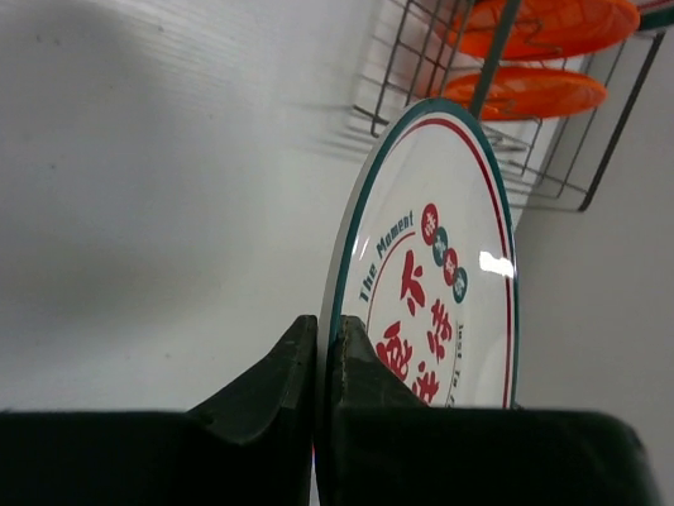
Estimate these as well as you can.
Input: When you look at this picture and think about how far things are from the camera, which would you say is nearer, the spot at (285,276) or the spot at (105,267)?
Output: The spot at (105,267)
Input: What's the z-distance of the spot at (364,106) from the camera?
Output: 40.4 centimeters
Input: Can you measure the spot at (105,267) to the spot at (49,433)?
Output: 28.0 centimeters
